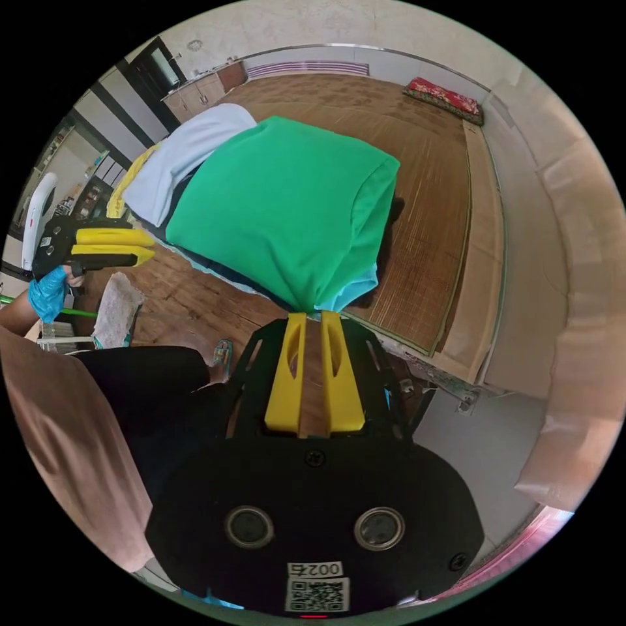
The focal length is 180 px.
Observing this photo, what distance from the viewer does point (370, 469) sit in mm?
41

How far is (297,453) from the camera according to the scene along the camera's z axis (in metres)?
0.046

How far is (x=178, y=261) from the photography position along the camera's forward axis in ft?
3.553

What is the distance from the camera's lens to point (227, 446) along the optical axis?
1.80 inches

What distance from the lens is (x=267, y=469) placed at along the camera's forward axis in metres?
0.041

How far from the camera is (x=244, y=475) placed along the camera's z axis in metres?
0.038

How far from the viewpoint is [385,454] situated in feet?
0.147

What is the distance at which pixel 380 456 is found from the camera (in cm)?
4.4

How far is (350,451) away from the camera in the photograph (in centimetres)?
4.6
